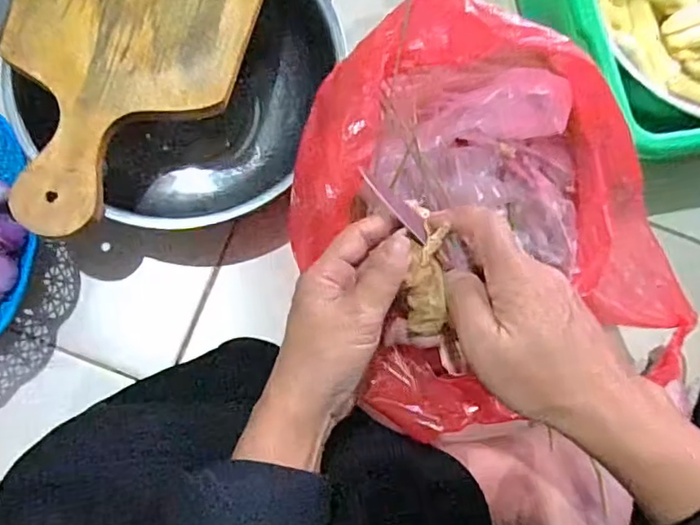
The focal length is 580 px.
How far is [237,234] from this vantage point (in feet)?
1.655

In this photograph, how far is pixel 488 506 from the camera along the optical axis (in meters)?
0.441

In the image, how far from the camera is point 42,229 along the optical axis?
387mm

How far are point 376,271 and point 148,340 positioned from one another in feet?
0.810

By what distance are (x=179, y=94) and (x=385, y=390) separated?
0.847 feet

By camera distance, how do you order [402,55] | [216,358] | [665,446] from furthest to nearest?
[216,358], [402,55], [665,446]

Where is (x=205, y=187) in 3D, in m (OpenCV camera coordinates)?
(-0.132, -0.066, 0.510)

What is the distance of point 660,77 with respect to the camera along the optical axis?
0.550 metres

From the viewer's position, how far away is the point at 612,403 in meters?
0.302

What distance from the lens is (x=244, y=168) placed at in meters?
0.520

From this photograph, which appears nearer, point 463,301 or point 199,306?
point 463,301

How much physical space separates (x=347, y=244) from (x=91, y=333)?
25.7cm

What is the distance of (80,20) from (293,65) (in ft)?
0.601

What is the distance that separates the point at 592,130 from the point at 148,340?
37.6 cm

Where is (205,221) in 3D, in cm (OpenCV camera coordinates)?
(-12.0, -3.3, 46.5)

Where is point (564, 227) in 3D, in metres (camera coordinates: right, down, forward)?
(0.140, -0.023, 0.414)

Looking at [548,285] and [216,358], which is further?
[216,358]

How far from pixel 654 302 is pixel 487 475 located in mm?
173

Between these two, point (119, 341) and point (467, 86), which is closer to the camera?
point (467, 86)

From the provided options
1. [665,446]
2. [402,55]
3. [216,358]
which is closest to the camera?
[665,446]

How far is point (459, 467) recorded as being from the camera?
0.438 metres

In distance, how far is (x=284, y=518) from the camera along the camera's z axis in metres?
0.353

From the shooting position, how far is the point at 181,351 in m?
0.479
